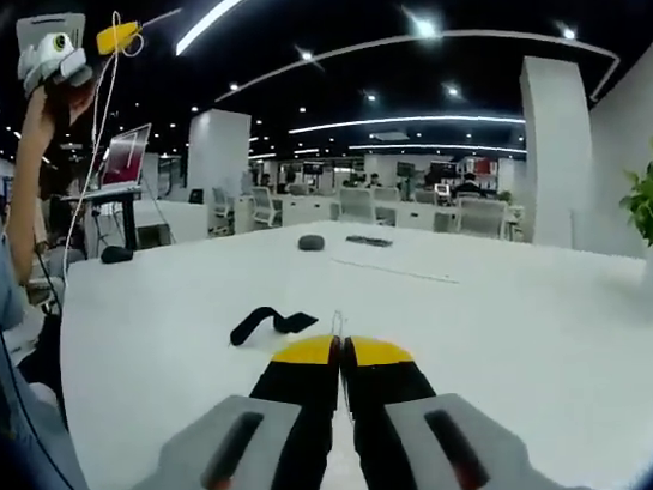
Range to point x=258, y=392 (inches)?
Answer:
From the viewpoint of this photo, point x=258, y=392 is 2.7in away.
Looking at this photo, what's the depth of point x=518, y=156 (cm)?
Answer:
Point x=518, y=156 appears at a camera distance of 411.4cm.
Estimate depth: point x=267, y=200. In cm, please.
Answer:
In this image, the depth of point x=267, y=200 is roughly 349.4cm.
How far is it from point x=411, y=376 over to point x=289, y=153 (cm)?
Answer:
A string stretched from point x=411, y=376 to point x=289, y=153 would measure 550.9cm.
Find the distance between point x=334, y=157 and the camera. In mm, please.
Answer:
Point x=334, y=157 appears at a camera distance of 5054mm.
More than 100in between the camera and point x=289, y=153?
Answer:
yes
